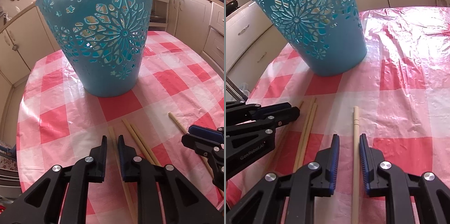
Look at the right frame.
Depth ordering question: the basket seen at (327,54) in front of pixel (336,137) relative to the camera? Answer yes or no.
no
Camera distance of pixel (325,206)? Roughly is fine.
108 mm
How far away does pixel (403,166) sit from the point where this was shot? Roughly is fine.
102 mm
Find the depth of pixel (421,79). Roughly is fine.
138 mm
